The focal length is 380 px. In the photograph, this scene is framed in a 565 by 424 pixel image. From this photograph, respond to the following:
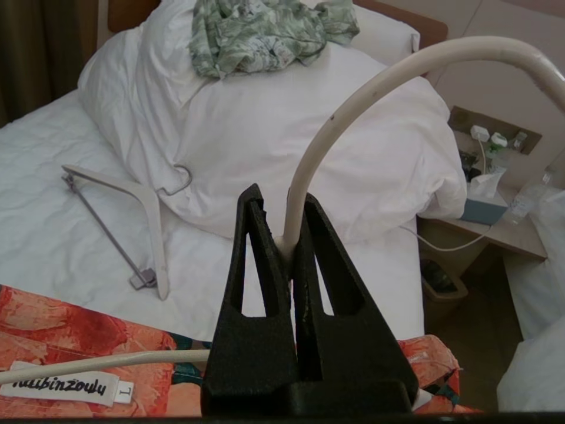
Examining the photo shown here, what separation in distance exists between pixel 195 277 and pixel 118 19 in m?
1.033

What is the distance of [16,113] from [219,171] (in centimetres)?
133.4

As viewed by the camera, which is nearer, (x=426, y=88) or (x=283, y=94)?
(x=283, y=94)

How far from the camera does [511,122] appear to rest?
60.88 inches

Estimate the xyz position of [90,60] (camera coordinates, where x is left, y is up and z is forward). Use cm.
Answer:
(58.3, 45.9, 110.4)

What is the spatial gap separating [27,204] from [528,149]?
1.744 metres

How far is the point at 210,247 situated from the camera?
85.6 cm

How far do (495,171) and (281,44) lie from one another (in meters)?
1.153

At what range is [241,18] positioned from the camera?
2.805 ft

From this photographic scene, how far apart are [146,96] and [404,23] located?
903mm

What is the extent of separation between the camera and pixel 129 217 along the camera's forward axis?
852 millimetres

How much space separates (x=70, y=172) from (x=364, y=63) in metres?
0.779

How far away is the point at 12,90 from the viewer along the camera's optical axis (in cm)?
154.7

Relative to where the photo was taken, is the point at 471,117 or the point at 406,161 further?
the point at 471,117

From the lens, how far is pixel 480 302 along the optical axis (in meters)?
1.716

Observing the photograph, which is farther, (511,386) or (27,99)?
(27,99)

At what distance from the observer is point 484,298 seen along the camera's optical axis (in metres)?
1.688

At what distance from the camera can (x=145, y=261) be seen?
30.75 inches

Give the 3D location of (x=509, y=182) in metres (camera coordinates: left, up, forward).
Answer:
(-0.945, 0.122, 1.656)

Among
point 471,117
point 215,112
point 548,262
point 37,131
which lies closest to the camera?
point 215,112

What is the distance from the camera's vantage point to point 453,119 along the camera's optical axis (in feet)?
5.176

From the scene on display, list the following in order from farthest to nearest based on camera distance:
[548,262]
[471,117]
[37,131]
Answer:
[471,117]
[548,262]
[37,131]

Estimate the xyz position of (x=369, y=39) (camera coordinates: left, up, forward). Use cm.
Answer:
(-27.1, 54.4, 121.9)
